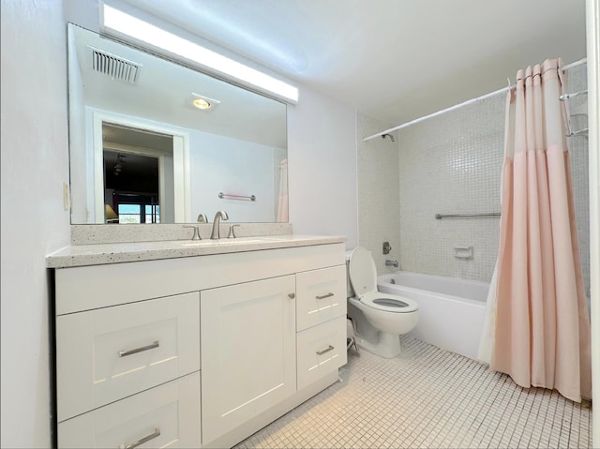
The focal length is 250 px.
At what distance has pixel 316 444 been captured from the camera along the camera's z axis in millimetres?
1086

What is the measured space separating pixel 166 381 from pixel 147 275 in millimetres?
379

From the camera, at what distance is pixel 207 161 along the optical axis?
1620 mm

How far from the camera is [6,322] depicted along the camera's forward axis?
0.45 metres

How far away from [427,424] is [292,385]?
66 cm

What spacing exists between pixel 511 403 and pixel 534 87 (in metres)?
1.75

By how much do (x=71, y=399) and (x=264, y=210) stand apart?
1.34 metres

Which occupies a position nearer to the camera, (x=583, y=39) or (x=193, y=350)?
(x=193, y=350)

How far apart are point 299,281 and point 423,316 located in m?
1.33

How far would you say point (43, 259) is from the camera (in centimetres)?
69

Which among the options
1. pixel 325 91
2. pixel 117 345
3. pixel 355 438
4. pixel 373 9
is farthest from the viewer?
pixel 325 91

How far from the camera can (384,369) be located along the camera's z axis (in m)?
1.65

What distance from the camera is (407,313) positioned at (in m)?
1.66

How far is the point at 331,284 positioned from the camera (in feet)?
4.70

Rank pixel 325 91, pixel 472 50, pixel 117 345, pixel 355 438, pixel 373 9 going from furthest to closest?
pixel 325 91
pixel 472 50
pixel 373 9
pixel 355 438
pixel 117 345

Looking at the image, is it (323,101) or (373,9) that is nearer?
(373,9)

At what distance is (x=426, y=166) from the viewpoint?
107 inches

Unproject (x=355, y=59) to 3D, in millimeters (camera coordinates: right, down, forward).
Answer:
(387, -1144, 1740)

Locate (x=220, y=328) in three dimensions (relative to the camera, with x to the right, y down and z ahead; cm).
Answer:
(-31, 41, 100)

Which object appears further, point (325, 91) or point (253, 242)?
point (325, 91)

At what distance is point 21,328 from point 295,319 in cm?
96

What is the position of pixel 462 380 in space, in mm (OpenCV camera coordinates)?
(987, 945, 1523)

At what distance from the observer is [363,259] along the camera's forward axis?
6.64 ft
